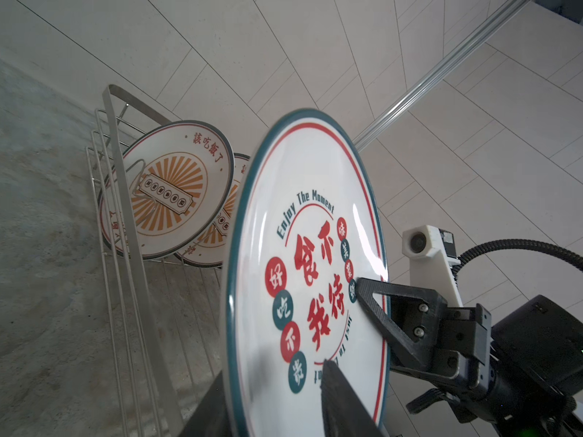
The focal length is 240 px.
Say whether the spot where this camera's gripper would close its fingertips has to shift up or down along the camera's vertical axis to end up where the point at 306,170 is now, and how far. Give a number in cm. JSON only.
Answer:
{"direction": "up", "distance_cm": 8.2}

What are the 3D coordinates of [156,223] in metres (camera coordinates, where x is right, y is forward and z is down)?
(-0.159, 0.278, 0.006)

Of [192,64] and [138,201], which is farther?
[192,64]

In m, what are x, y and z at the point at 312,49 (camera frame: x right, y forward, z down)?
(0.045, 0.586, -0.361)

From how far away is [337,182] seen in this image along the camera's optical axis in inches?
7.14

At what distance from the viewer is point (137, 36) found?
1.372ft

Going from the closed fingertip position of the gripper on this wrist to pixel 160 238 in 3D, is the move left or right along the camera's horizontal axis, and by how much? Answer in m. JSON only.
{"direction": "left", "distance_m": 0.142}

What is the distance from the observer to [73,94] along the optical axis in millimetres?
424

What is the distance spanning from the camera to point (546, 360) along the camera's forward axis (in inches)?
8.36

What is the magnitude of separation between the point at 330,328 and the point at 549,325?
0.21 meters

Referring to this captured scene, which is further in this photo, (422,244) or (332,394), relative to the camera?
(422,244)

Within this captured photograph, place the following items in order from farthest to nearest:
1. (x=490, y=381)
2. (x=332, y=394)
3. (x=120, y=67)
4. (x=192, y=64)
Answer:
(x=192, y=64)
(x=120, y=67)
(x=490, y=381)
(x=332, y=394)

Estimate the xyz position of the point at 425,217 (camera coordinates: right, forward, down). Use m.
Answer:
(0.399, 0.752, 0.003)

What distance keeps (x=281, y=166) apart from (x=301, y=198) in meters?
0.03

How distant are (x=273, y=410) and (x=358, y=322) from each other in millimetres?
119

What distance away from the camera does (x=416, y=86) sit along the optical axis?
0.83 metres

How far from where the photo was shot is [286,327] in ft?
0.37

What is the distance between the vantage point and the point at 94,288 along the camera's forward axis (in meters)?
0.24

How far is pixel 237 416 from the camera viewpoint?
0.06 m

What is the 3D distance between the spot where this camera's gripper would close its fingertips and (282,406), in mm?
19

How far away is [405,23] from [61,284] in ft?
2.75

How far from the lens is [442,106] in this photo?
2.649 feet

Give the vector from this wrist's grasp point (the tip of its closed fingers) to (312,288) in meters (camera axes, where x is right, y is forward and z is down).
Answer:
(0.017, 0.053, -0.017)

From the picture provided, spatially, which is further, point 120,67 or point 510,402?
point 120,67

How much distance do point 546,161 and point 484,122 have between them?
0.18 meters

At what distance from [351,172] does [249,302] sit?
0.460ft

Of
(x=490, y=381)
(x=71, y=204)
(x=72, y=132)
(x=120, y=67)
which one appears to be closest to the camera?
(x=490, y=381)
